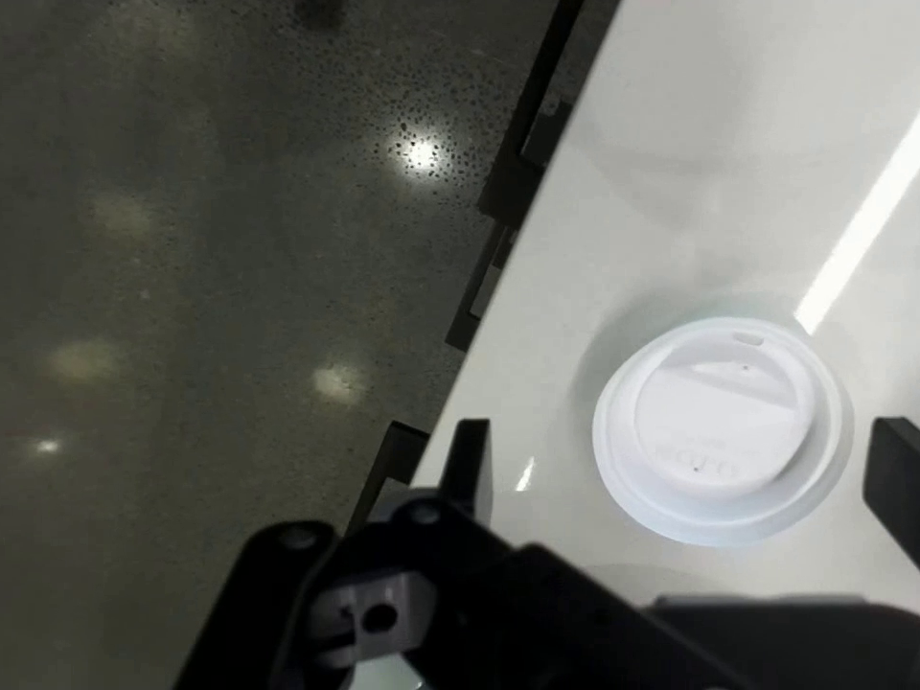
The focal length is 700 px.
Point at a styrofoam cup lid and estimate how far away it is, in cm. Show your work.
Position in the image: (721, 434)
Edge pixels: (617, 502), (823, 365)
Span in the image = √((823 − 617)² + (502 − 365)²) = 247 px
Physical span ≈ 9.3 cm
Depth = focal length × physical span ÷ span in the image = 700 × 9.3 ÷ 247 = 26.4 cm
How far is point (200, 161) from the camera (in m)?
1.163
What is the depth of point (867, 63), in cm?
22.0
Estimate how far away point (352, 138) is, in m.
1.127
